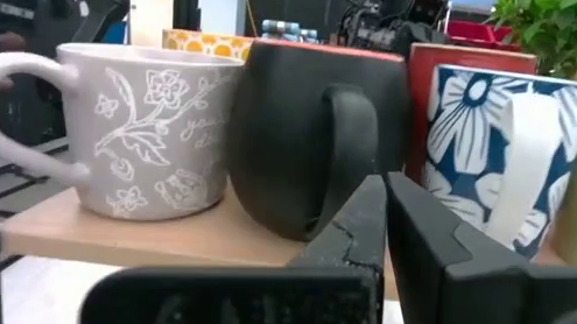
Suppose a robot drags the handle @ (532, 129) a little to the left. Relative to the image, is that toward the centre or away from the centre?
toward the centre
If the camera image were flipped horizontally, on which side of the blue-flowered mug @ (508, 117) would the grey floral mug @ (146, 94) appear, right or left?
right
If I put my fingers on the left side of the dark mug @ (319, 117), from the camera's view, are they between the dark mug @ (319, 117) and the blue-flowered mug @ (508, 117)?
no
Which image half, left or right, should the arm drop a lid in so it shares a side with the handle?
right
